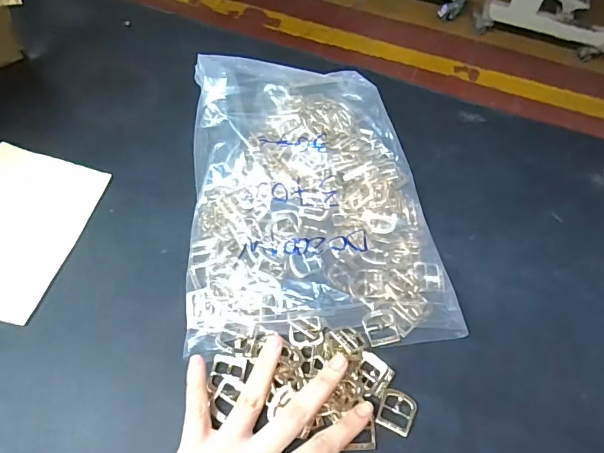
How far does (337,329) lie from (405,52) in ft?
5.205

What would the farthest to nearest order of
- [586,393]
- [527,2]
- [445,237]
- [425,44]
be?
[425,44], [527,2], [445,237], [586,393]

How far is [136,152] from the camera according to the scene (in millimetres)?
432

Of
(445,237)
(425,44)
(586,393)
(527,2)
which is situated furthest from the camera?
(425,44)

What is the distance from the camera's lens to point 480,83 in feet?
5.425

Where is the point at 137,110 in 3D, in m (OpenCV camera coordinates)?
(-0.170, -0.120, 0.465)

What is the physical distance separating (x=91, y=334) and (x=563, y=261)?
389mm

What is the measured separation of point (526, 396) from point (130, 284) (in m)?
0.311

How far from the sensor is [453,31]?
1.800 meters

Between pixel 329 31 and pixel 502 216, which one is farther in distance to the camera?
pixel 329 31

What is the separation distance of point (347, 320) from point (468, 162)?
0.212 m

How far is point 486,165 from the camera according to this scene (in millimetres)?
439

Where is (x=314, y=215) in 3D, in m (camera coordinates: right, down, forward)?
(0.011, -0.010, 0.395)

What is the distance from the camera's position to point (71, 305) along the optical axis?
347 millimetres

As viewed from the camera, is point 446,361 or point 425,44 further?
point 425,44

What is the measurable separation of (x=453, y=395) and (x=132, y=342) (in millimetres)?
238

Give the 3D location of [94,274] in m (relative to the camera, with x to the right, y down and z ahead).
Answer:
(-0.167, 0.039, 0.361)

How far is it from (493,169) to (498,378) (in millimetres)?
204

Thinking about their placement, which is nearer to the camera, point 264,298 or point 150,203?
point 264,298

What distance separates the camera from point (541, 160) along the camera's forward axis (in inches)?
17.59

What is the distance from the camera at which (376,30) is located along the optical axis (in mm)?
1893

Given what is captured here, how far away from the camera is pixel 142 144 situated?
43.8cm

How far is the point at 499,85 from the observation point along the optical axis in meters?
1.636
